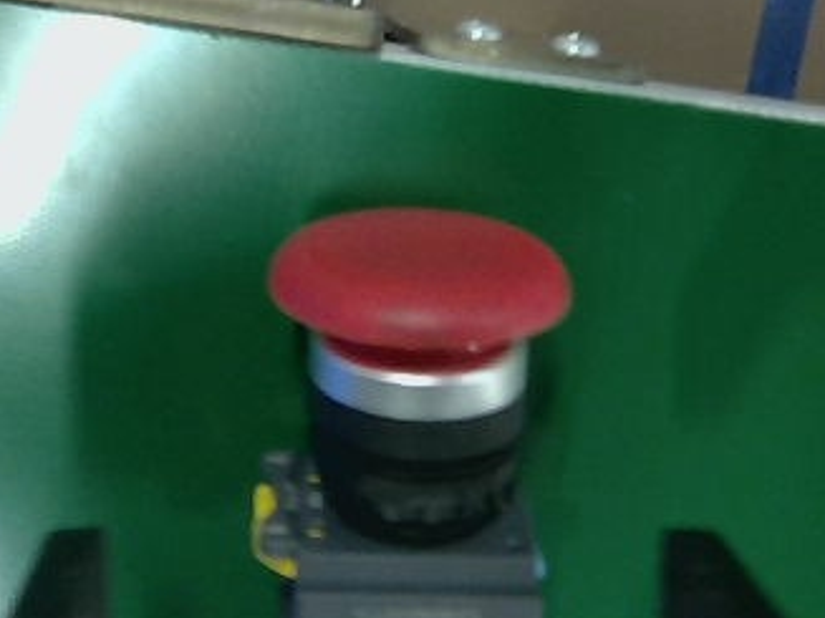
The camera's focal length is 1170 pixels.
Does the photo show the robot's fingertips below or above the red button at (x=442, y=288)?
Below.
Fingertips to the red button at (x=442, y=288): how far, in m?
~0.040 m.
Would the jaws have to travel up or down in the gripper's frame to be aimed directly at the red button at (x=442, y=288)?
Up.
